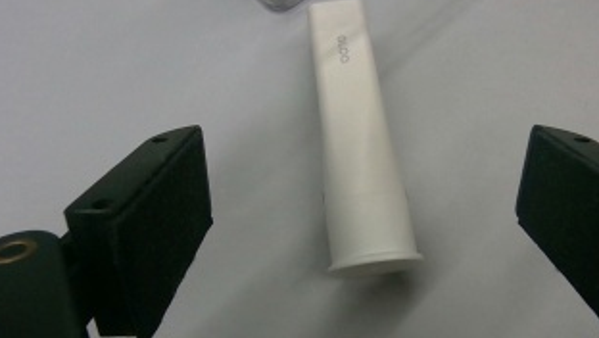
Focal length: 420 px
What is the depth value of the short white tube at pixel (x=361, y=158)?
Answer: 116 mm
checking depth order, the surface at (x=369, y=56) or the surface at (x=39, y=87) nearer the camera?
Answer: the surface at (x=369, y=56)
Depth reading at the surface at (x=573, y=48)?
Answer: 146 mm
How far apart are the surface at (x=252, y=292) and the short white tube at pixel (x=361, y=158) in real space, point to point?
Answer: 54 mm
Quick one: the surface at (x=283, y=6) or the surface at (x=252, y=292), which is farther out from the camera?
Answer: the surface at (x=283, y=6)
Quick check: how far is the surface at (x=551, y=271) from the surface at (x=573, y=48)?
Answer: 84 mm
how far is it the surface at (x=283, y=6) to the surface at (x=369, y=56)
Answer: 52 mm
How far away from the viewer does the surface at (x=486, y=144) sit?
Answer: 137 mm
